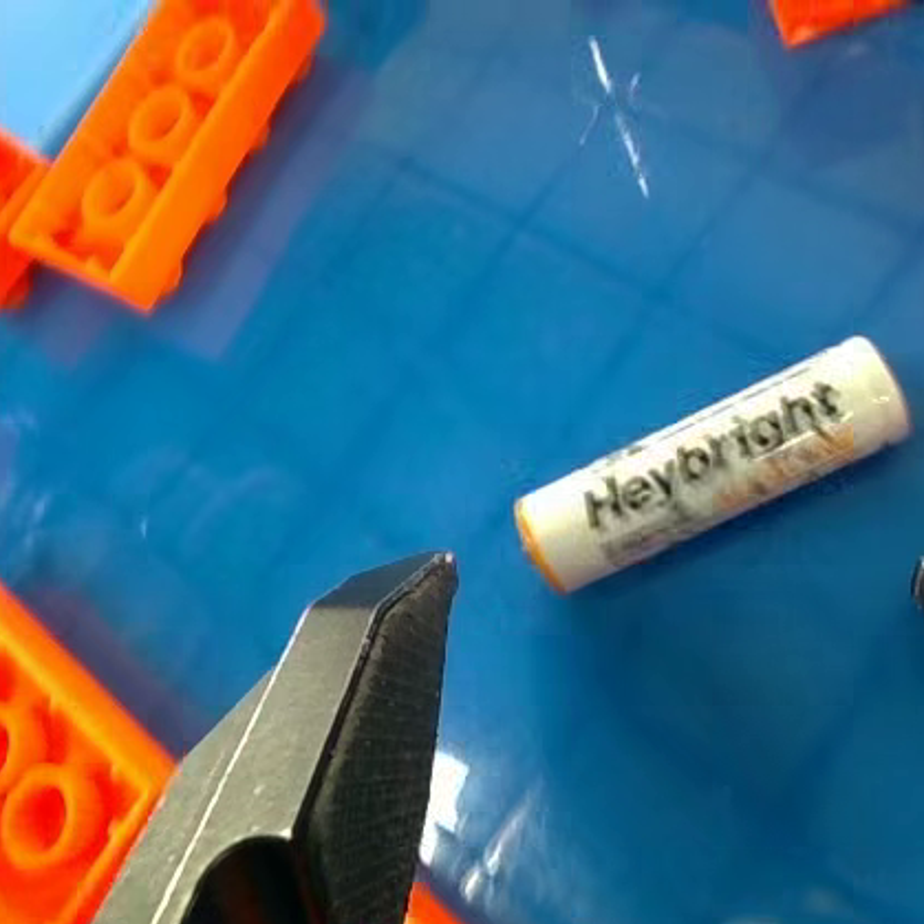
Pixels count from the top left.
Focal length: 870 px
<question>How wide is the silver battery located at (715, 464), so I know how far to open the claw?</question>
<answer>Probably around 0.5 inches.</answer>
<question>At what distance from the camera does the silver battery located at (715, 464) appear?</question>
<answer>About 4.2 inches.</answer>
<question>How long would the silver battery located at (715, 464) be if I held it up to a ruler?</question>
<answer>I'd guess 1.9 inches.</answer>
